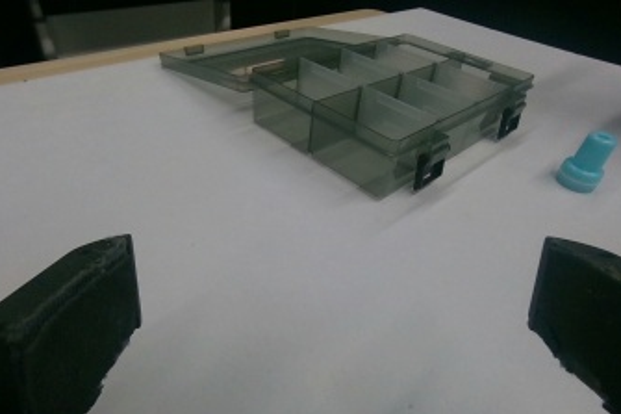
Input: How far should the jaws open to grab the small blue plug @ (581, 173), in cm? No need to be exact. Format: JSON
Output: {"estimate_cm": 2}
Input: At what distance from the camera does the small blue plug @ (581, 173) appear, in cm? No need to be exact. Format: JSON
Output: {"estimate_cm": 27}
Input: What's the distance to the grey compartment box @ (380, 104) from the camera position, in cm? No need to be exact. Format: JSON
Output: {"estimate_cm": 27}
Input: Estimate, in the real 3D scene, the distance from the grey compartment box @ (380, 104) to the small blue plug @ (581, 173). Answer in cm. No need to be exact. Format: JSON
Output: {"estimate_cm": 14}
